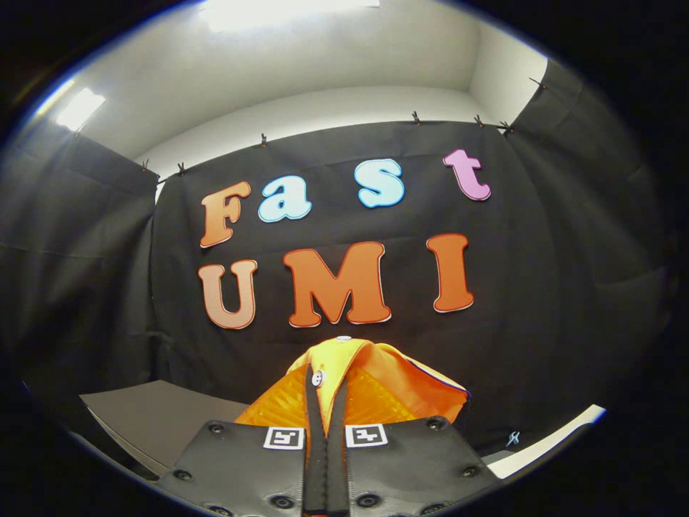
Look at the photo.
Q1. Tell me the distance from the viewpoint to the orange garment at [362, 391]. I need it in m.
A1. Approximately 0.096 metres.

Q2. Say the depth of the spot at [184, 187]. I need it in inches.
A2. 38.3 inches from the camera.

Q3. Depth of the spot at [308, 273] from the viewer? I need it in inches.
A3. Its depth is about 32.4 inches.

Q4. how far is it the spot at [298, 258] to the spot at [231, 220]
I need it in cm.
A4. I'd say 38.5 centimetres.

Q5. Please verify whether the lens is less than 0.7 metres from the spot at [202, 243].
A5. No.

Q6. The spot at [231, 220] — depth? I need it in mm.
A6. Around 917 millimetres.

